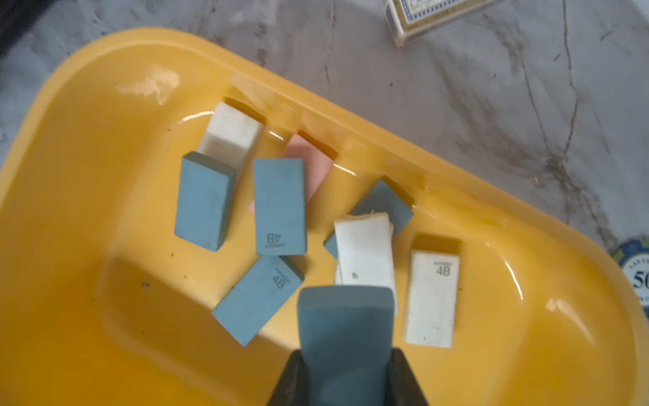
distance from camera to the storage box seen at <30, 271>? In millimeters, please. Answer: 154 millimeters
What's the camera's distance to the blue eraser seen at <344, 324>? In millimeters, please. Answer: 86 millimeters
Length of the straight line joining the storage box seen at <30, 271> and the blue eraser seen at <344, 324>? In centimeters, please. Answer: 14.5 centimeters
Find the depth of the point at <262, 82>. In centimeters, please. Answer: 11.9 centimeters
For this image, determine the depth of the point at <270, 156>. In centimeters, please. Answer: 18.0 centimeters
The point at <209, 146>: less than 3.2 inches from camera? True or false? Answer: false
